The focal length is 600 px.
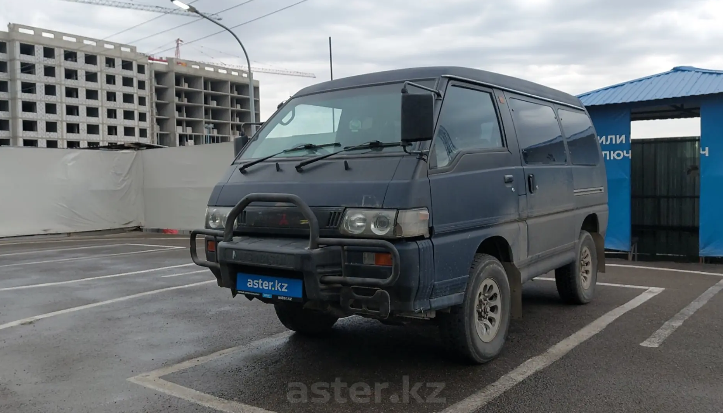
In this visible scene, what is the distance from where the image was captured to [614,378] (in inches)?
168

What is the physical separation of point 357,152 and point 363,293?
1.06 meters

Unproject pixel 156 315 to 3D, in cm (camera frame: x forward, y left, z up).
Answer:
(665, 226, -121)

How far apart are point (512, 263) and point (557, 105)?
2.38 metres

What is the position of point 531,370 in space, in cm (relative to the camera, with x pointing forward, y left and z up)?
(445, -127, -122)

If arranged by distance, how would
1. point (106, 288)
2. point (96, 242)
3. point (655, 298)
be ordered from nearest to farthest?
1. point (655, 298)
2. point (106, 288)
3. point (96, 242)

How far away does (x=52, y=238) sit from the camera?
57.3 feet

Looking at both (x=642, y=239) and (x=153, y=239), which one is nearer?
(x=642, y=239)

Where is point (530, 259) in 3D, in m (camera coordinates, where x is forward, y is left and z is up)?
(5.22, -1.48, -0.47)

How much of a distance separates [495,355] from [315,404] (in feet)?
5.08

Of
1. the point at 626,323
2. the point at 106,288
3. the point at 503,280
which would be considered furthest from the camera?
the point at 106,288

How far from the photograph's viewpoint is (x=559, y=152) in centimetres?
607

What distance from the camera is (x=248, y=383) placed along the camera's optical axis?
14.1ft

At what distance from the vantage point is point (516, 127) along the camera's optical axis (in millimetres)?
5282

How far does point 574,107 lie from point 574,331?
2778 mm

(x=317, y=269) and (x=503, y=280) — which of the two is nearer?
(x=317, y=269)

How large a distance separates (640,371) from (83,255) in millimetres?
11547

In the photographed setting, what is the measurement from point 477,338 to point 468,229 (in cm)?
82

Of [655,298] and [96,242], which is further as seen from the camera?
[96,242]

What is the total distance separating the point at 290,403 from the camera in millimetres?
3874

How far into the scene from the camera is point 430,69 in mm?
4702

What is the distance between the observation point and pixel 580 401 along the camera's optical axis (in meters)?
3.82

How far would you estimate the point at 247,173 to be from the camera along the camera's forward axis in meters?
4.74
